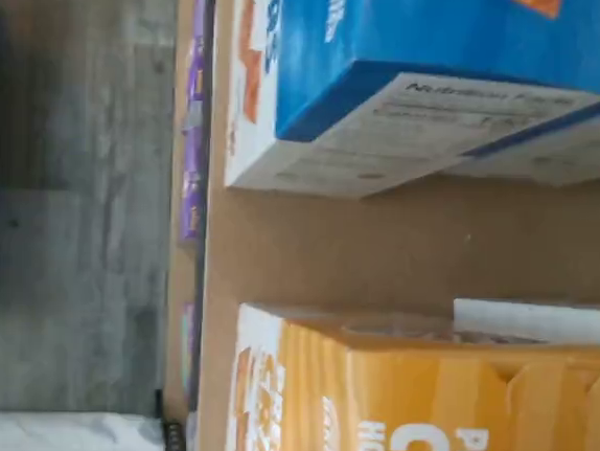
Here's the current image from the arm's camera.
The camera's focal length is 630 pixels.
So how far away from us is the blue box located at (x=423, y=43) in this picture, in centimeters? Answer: 12.1 centimeters
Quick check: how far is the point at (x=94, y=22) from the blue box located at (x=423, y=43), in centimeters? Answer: 101.0 centimeters
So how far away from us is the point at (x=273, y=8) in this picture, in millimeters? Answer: 212 millimeters
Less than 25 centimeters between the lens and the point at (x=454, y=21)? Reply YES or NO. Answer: YES
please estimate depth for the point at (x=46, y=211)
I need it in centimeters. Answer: 98.4 centimeters
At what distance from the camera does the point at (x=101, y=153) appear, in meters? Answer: 1.010 meters
